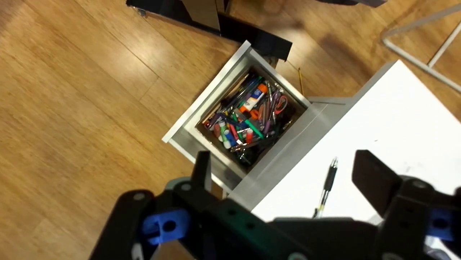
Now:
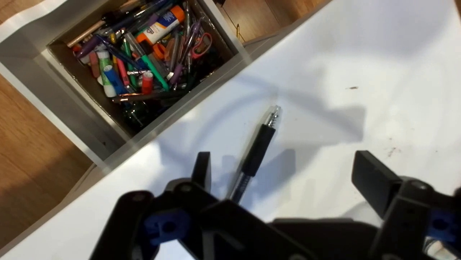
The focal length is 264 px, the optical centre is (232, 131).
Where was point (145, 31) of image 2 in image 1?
[244, 104]
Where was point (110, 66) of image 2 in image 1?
[227, 130]
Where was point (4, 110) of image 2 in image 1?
[149, 162]
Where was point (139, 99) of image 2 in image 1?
[246, 147]
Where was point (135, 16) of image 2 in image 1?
[238, 96]
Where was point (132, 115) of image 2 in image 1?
[242, 157]
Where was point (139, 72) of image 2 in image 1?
[243, 130]
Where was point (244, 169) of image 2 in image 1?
[324, 187]
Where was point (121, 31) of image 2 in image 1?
[230, 108]
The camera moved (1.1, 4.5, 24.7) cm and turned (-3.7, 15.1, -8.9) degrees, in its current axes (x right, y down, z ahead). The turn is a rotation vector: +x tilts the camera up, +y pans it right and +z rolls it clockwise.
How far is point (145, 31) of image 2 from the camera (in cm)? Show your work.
In image 1: (244, 104)
Lens distortion: small
Without the rotation = (244, 104) rotated by (3.7, -15.1, 8.9) degrees = (179, 83)
Shift in y = 83 - 31 = 52 px
Pixels from centre = 83 - 131 = -48 px
Depth = (focal length * move down - pixels from centre * move ahead) / shift = (264 * 4.5 - (-48) * 24.7) / 52 = (1188 - (-1185.6)) / 52 = 2373.6 / 52 = 45.6 cm
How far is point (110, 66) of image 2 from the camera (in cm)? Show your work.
In image 1: (227, 130)
Lens distortion: small
Without the rotation = (227, 130) rotated by (3.7, -15.1, 8.9) degrees = (157, 106)
Shift in x = 157 - 110 = 47 px
Pixels from centre = 157 - 232 = -75 px
Depth = (focal length * move right - pixels from centre * move ahead) / shift = (264 * 1.1 - (-75) * 24.7) / 47 = (290.4 - (-1852.5)) / 47 = 2142.9 / 47 = 45.6 cm
